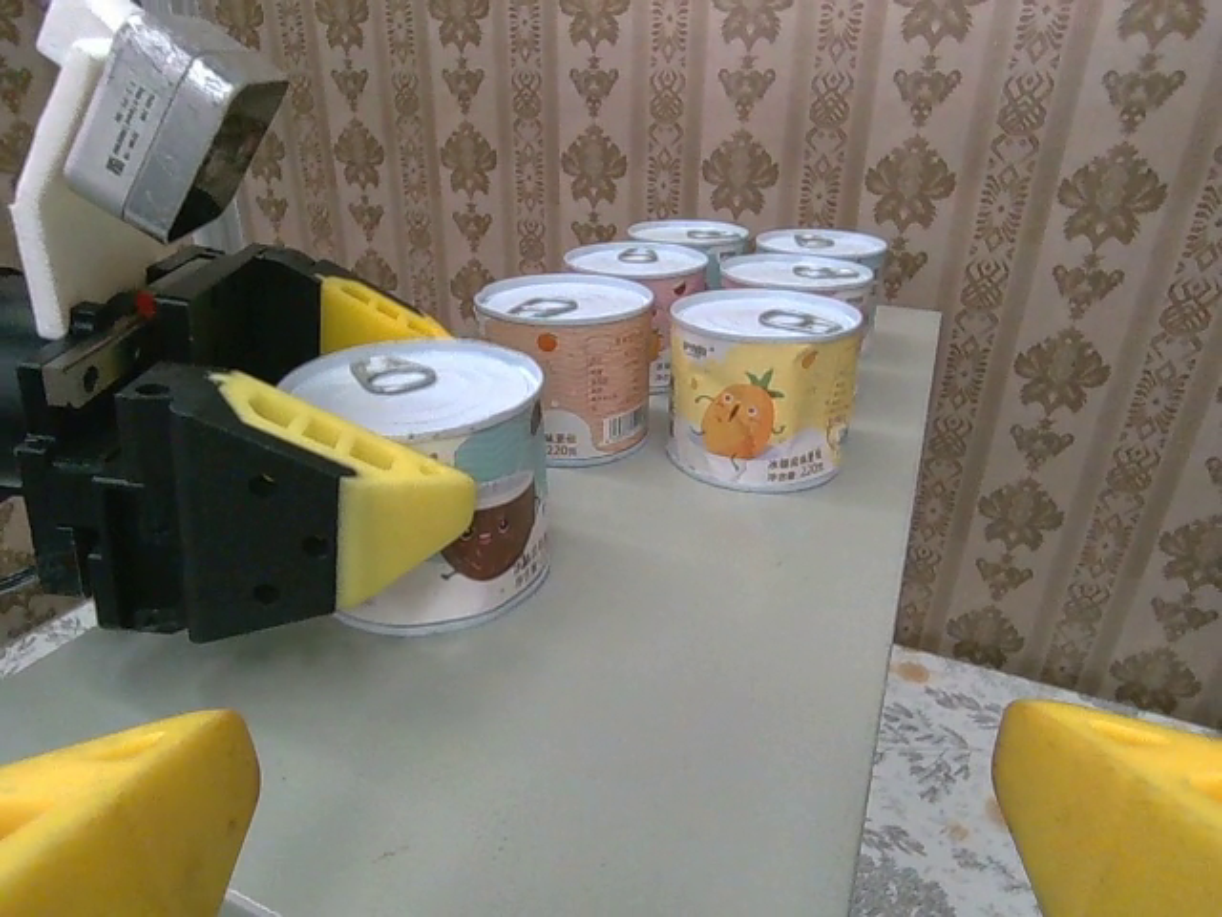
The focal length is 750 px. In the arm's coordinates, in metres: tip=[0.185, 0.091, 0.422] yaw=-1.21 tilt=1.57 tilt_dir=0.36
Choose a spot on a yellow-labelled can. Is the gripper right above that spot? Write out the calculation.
Yellow-labelled can: pixel (764, 392)
Spot straight below the gripper: below the image
Gap right in the image ≈ 0.055 m
Gap up in the image ≈ 0.188 m
Image right, in the arm's axes = (cos(yaw), sin(yaw)) = (cos(-1.21), sin(-1.21)) = (0.353, -0.936)
Image up, in the arm's axes = (-sin(yaw), cos(yaw)) = (0.936, 0.353)
Move = gap right × image right + gap up × image up = 0.055 × (0.353, -0.936) + 0.188 × (0.936, 0.353) = (0.195, 0.015) m
Goal = tip + move = (0.185, 0.091) + (0.195, 0.015) = (0.380, 0.106) m
Distance to move = √(0.195² + 0.015²) = 0.196 m
Lined up (within 0.02 m)? 0.196 ≥ 0.02, so no
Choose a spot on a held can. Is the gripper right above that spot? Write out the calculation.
Held can: pixel (468, 449)
Spot straight below the gripper: below the image
Gap right in the image ≈ -0.038 m
Gap up in the image ≈ 0.106 m
Image right, in the arm's axes = (cos(yaw), sin(yaw)) = (cos(-1.21), sin(-1.21)) = (0.353, -0.936)
Image up, in the arm's axes = (-sin(yaw), cos(yaw)) = (0.936, 0.353)
Move = gap right × image right + gap up × image up = -0.038 × (0.353, -0.936) + 0.106 × (0.936, 0.353) = (0.086, 0.073) m
Goal = tip + move = (0.185, 0.091) + (0.086, 0.073) = (0.271, 0.164) m
Distance to move = √(0.086² + 0.073²) = 0.113 m
Lined up (within 0.02 m)? 0.113 ≥ 0.02, so no
